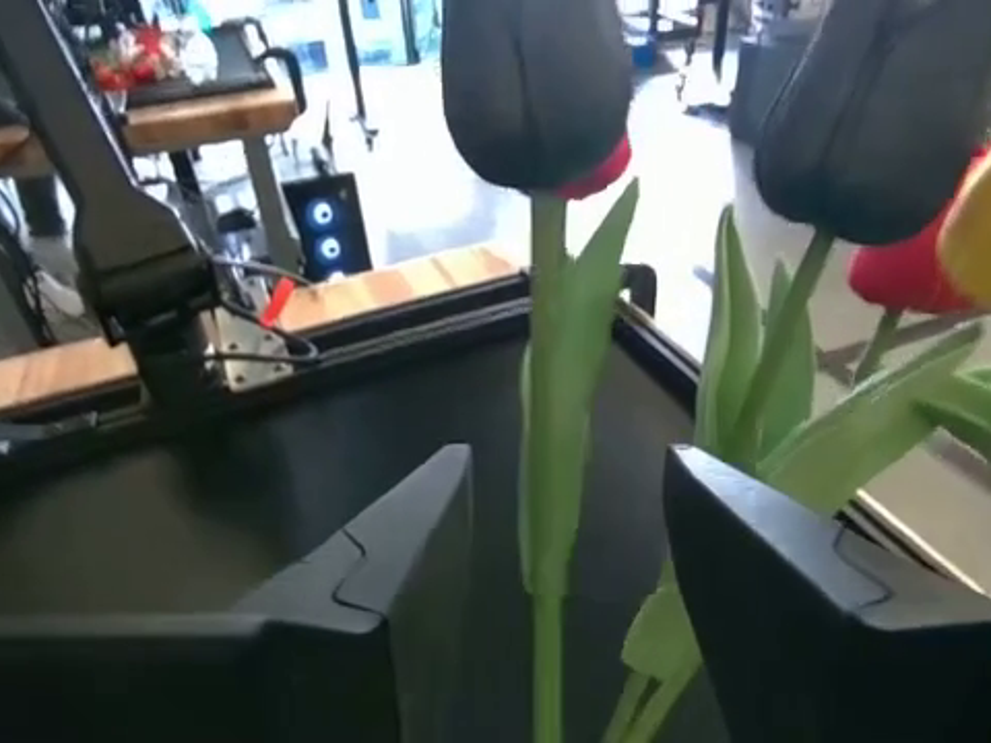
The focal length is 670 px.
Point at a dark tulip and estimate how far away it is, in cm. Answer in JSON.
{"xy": [876, 124], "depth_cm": 10.6}
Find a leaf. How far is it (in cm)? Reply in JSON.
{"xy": [851, 442], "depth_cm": 15.6}
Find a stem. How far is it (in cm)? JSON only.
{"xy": [888, 322], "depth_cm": 16.1}
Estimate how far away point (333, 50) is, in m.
4.06
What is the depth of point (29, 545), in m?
0.44
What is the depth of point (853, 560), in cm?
6.7
